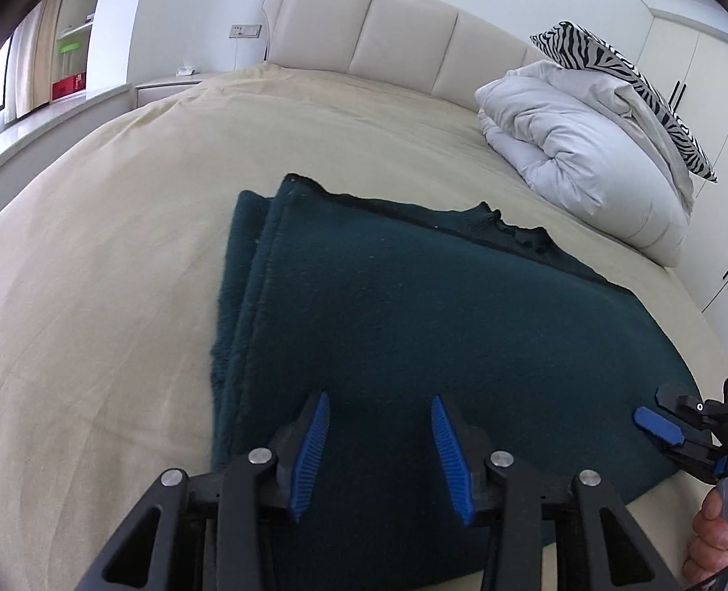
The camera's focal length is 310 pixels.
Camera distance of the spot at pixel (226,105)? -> Somewhere near 40.9 cm.
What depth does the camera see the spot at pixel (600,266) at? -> The depth is 34.7 cm.
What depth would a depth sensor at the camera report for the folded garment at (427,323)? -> It's 14.7 cm away.
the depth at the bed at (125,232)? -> Close to 15.3 cm.
